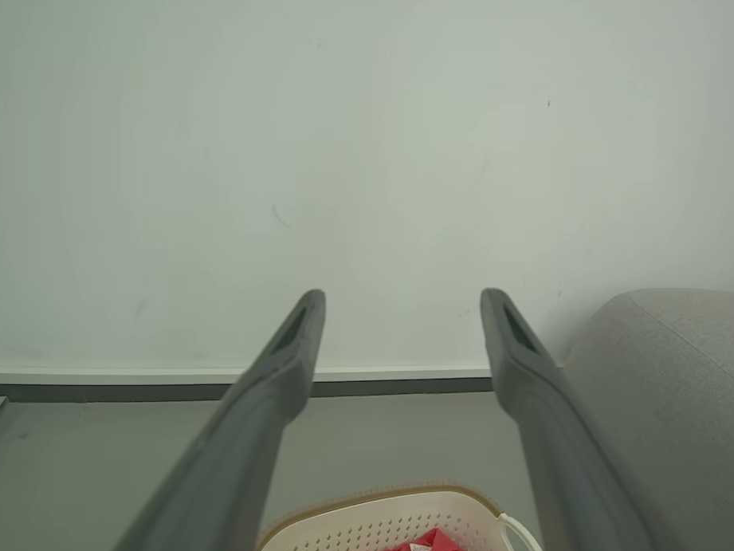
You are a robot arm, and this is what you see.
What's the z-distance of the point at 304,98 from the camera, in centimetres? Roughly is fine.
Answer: about 52 centimetres
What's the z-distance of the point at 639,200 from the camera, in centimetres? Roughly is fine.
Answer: about 67 centimetres
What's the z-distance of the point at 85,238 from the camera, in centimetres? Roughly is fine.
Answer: about 55 centimetres
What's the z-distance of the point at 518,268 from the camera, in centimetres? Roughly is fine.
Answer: about 69 centimetres
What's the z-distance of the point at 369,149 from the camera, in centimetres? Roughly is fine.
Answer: about 56 centimetres
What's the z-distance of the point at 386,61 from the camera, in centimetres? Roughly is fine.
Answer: about 52 centimetres
